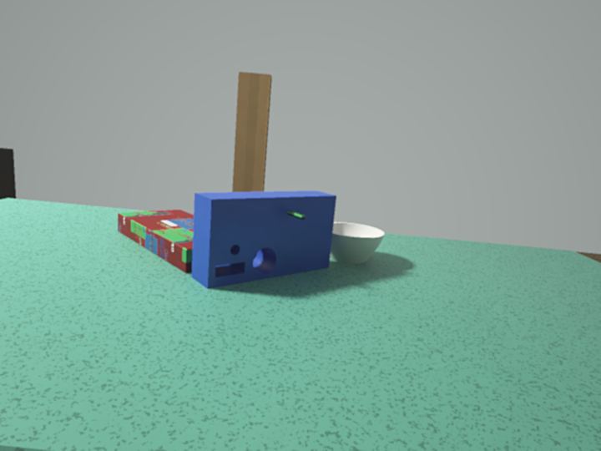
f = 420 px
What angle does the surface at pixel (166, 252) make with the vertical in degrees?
0°

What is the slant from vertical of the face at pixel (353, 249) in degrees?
25°

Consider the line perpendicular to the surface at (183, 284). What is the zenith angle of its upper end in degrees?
0°

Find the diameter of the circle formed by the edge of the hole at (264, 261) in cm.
3 cm

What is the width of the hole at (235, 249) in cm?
1 cm

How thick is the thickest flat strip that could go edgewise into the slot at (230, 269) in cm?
1 cm

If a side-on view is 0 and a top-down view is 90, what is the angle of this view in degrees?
12°

